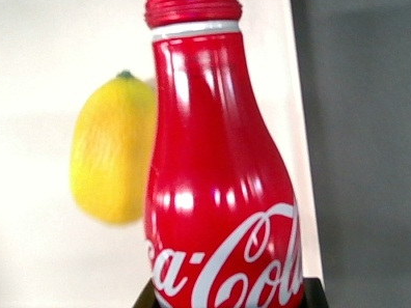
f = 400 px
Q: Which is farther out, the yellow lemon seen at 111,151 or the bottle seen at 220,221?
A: the yellow lemon
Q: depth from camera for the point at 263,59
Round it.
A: 19 centimeters
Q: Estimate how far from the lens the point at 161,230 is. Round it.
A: 11 centimeters
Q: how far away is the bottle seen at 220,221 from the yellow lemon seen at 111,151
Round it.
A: 10 centimeters
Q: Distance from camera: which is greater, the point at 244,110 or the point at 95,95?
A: the point at 95,95
